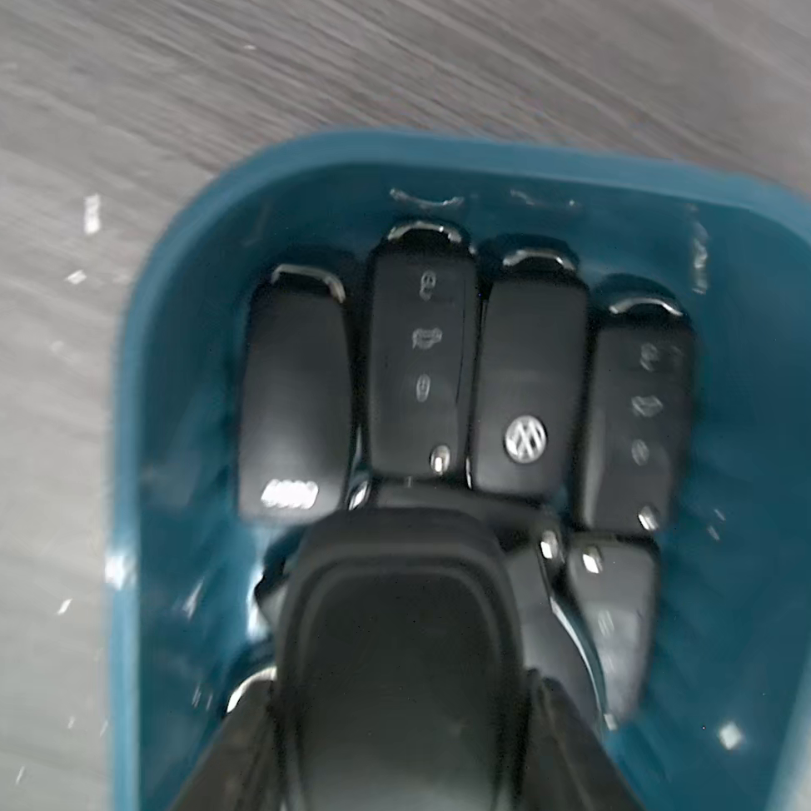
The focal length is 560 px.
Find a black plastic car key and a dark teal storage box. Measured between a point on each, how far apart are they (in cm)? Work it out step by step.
Black plastic car key: pixel (532, 327), depth ≈ 15.5 cm
Dark teal storage box: pixel (709, 768), depth ≈ 15.3 cm
Difference across the image ≈ 12.3 cm
Depth difference = 15.5 − 15.3 = 0.2 cm
Distance = √(difference across the image² + depth difference²) = √(12.3² + 0.2²) = 12.3 cm
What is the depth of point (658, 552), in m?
0.174
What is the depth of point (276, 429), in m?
0.149
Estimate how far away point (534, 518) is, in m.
0.164
